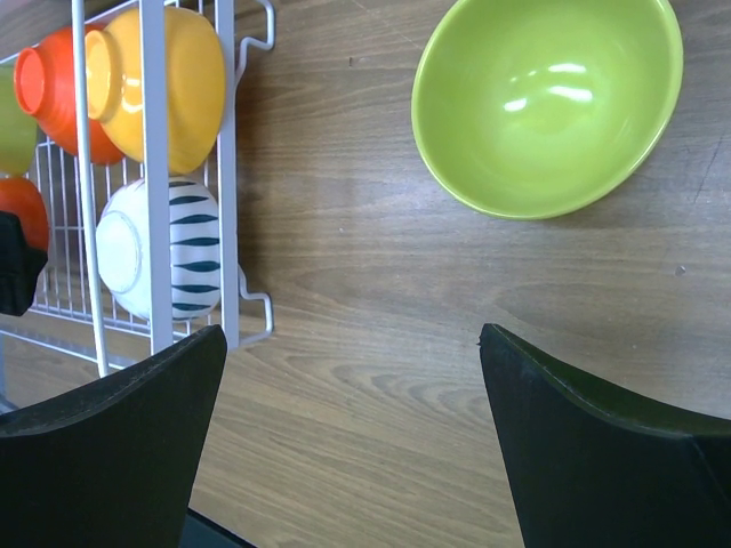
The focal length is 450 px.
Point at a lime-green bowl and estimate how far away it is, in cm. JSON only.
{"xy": [546, 103], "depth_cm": 22.6}
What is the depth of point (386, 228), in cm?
30.2
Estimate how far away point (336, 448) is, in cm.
34.4
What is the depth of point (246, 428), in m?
0.40
